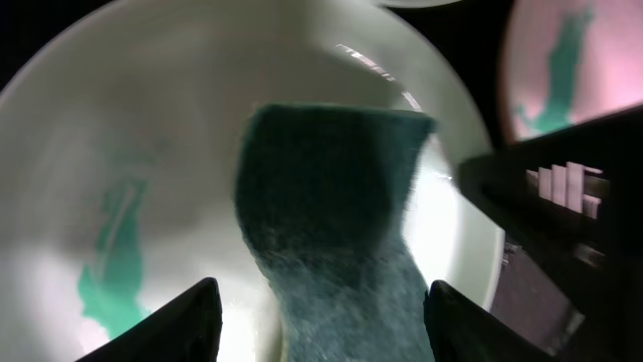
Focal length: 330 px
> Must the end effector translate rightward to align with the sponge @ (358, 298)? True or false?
True
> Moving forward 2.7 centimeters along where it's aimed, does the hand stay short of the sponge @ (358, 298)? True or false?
False
